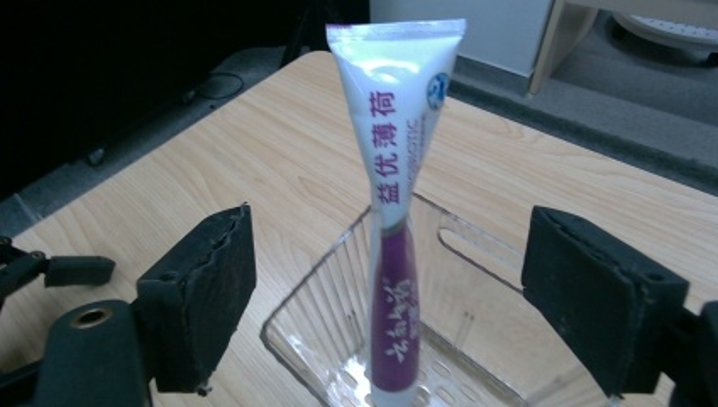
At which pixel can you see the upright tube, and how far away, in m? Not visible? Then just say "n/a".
(393,195), 0.13 metres

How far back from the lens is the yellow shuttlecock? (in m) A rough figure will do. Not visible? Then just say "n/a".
n/a

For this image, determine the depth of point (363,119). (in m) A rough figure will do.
0.12 metres

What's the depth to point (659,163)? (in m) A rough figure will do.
1.07 metres

